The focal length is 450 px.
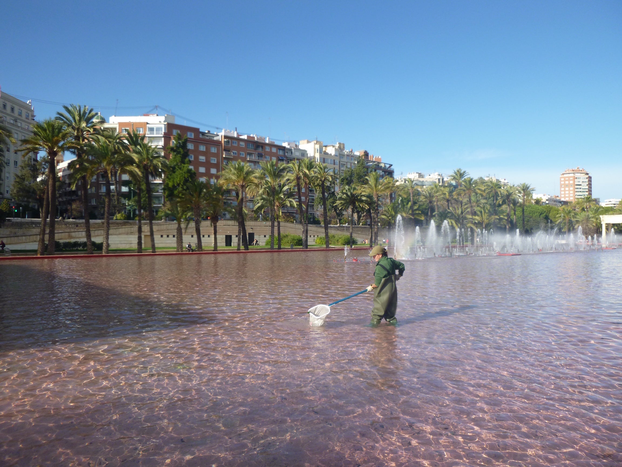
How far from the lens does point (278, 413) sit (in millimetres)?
4941

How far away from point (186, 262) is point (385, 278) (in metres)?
25.9

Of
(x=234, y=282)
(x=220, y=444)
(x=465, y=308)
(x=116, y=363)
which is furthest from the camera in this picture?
(x=234, y=282)

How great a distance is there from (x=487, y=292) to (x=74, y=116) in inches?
1470

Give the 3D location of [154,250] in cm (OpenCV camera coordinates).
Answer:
(-1532, 171, 4412)

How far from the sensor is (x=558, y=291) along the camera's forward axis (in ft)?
49.3

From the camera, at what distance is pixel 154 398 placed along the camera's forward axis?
17.8 ft

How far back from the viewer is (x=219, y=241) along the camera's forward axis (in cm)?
6500

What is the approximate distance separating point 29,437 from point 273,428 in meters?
2.39

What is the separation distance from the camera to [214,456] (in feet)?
13.2

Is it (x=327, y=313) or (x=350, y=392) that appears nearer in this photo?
(x=350, y=392)

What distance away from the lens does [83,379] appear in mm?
6176

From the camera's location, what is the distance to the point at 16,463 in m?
3.93

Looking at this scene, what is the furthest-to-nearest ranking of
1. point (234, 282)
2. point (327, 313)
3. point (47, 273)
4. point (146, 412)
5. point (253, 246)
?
point (253, 246) > point (47, 273) > point (234, 282) > point (327, 313) > point (146, 412)

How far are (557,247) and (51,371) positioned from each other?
6476 centimetres

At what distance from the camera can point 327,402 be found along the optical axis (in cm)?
525

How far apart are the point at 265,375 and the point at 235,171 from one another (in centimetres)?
4238

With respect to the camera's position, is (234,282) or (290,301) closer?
(290,301)

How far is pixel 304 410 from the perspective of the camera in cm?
502

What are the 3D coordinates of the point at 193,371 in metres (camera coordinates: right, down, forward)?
(-1.69, 1.98, 6.48)

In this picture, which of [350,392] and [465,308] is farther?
[465,308]

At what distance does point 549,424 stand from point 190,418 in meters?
3.75

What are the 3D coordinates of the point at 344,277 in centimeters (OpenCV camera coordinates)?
(152, 200, 2038)
